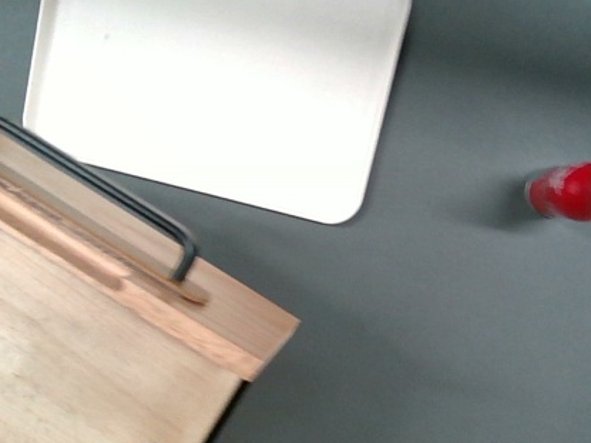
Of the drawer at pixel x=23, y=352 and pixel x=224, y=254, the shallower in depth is the drawer at pixel x=23, y=352.
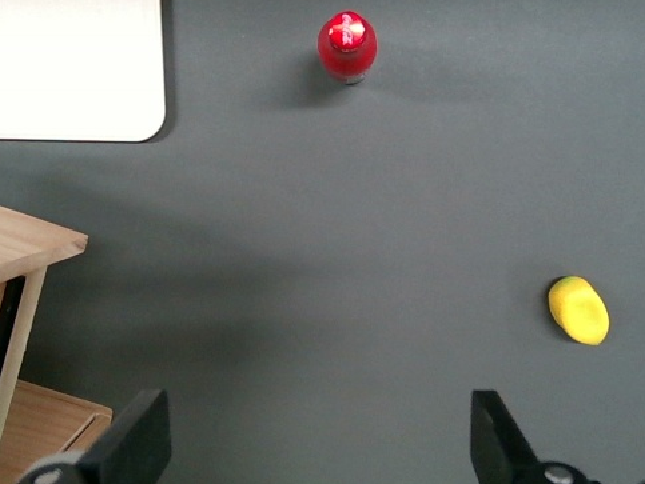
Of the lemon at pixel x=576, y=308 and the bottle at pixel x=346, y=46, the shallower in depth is the bottle.
